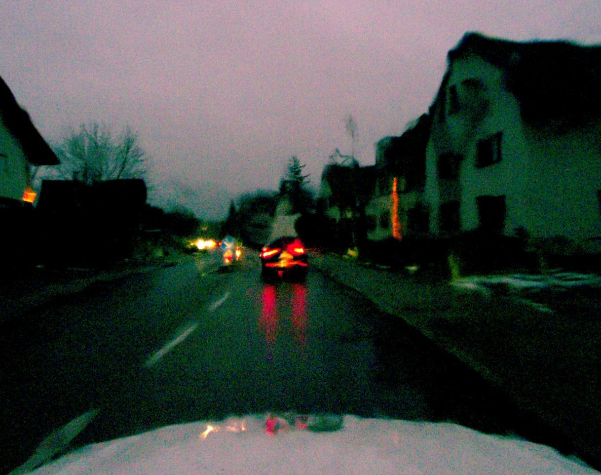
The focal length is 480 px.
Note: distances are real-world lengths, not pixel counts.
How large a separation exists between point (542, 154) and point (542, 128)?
104 centimetres

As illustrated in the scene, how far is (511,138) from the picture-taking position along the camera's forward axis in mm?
20374

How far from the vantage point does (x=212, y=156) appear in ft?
76.4

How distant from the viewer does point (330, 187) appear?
194 feet

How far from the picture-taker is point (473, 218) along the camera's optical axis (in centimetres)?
2384

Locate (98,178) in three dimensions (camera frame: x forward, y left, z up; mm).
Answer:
(38008, 15942, 4662)

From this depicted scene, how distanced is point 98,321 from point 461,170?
67.5 ft

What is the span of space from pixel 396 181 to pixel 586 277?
22702mm

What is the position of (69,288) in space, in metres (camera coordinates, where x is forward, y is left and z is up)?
(15.76, 7.58, -1.65)

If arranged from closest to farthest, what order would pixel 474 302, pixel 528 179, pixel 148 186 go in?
pixel 474 302, pixel 528 179, pixel 148 186

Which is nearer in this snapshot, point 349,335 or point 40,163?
point 349,335

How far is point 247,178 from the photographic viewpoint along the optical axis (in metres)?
23.7

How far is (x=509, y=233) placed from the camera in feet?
68.0

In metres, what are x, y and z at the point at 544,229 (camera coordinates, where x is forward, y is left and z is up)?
(19.27, -9.87, 0.33)

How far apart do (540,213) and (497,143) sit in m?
4.48

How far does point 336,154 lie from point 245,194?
7116mm

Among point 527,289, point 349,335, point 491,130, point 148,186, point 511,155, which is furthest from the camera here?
point 148,186

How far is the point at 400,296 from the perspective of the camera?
37.3 ft

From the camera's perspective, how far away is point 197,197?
2347cm

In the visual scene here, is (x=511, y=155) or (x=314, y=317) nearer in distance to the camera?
(x=314, y=317)

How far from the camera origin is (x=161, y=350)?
6.67m

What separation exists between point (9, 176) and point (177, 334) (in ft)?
86.4
